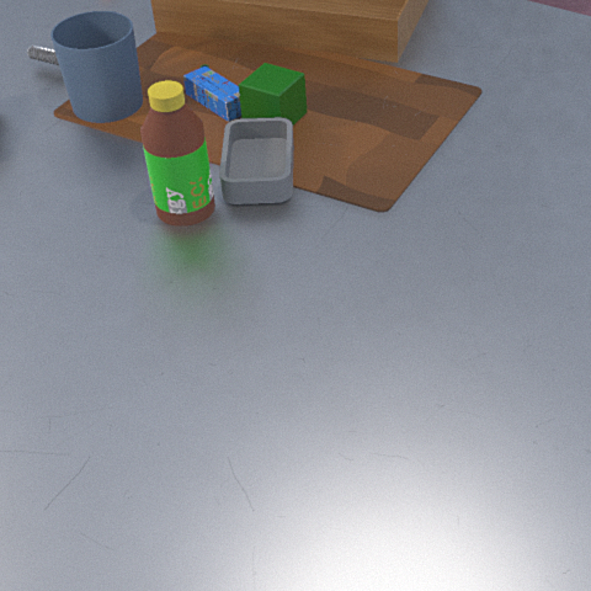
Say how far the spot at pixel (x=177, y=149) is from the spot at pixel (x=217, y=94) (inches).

Around 7.7 inches

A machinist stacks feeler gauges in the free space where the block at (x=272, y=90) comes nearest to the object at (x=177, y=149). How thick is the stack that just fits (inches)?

Around 4.4 inches

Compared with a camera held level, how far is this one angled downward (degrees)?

Around 42 deg

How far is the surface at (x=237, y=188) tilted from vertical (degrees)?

Around 0 deg

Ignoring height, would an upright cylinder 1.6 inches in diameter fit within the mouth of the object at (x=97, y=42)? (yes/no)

Yes

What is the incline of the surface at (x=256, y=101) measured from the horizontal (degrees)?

Around 90 deg

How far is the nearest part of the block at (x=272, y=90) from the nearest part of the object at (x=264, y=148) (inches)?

Around 0.2 inches

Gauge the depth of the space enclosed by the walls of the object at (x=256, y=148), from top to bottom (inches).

Around 0.8 inches

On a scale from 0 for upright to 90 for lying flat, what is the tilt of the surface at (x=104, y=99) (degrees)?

Around 3 deg

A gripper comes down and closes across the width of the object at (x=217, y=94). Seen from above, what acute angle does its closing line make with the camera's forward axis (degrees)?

Around 50 deg

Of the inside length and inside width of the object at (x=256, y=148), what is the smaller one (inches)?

Around 2.2 inches

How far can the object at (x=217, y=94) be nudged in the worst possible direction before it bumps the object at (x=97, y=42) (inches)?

Around 1.8 inches

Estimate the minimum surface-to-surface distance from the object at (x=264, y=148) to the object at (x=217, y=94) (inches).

Around 1.5 inches

